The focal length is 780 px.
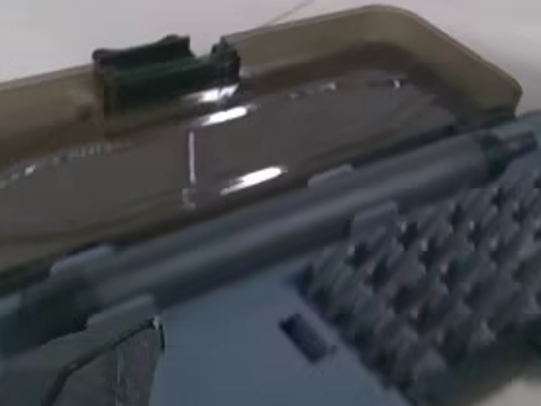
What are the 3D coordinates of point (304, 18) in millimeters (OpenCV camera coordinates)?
(15, -76, 330)

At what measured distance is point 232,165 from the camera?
25.9cm

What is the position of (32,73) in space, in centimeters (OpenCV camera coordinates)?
(-8.6, -4.6, 29.8)

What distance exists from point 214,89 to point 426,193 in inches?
3.89

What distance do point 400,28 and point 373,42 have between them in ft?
0.048

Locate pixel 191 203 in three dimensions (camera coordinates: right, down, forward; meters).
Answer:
(-0.024, 0.000, 0.243)

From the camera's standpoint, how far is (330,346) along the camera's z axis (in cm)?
18.7

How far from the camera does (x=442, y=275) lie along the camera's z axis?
202 mm

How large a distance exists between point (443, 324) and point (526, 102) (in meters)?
0.146

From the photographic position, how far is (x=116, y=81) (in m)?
0.279

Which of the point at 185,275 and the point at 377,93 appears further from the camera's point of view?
the point at 377,93

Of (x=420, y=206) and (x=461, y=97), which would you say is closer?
(x=420, y=206)

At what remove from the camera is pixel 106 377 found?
84 mm

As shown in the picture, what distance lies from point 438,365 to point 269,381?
0.040 meters

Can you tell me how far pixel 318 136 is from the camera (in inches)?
10.89

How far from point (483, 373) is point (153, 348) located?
0.111 meters

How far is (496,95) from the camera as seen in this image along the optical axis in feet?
0.985

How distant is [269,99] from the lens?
0.960ft

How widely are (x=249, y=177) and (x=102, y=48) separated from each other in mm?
99

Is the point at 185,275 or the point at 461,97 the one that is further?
the point at 461,97

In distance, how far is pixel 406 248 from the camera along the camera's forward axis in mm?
211
